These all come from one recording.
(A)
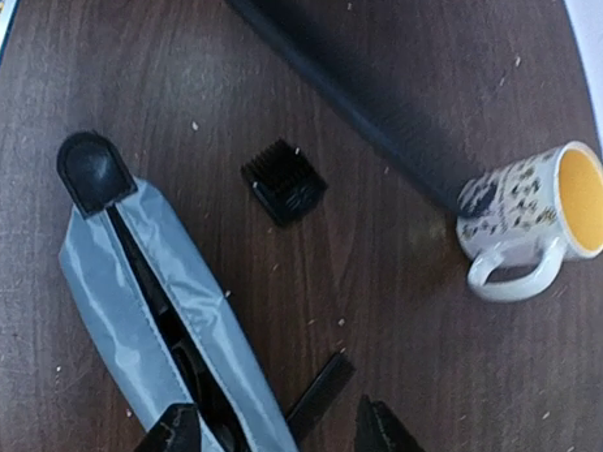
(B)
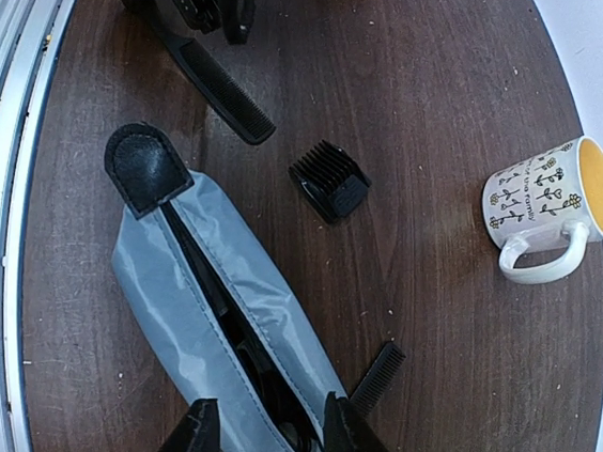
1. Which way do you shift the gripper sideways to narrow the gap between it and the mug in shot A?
right
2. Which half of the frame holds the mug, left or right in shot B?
right
